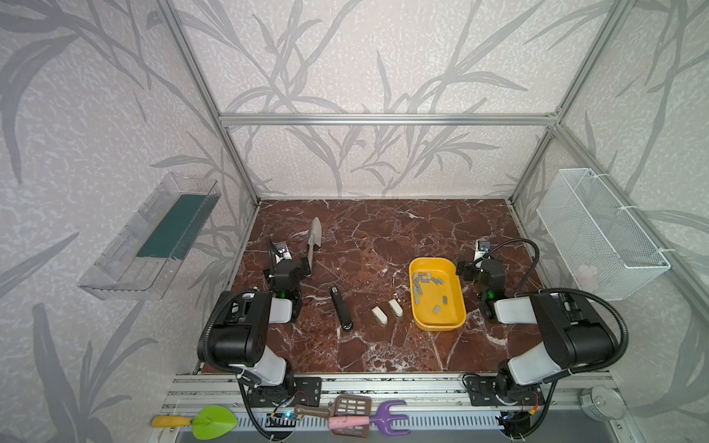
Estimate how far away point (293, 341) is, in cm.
84.7
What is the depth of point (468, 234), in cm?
111.6
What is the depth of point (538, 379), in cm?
58.9
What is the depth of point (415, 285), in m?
0.960
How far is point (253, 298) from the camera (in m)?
0.510
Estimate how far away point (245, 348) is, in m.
0.450
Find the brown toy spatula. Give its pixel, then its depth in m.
(344, 405), 0.739 m
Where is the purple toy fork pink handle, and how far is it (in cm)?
(384, 417), 69.9 cm
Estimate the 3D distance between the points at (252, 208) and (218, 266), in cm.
34.7
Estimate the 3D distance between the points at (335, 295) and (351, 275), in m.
0.116
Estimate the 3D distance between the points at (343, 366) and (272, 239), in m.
0.561
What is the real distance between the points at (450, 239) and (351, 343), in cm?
55.2
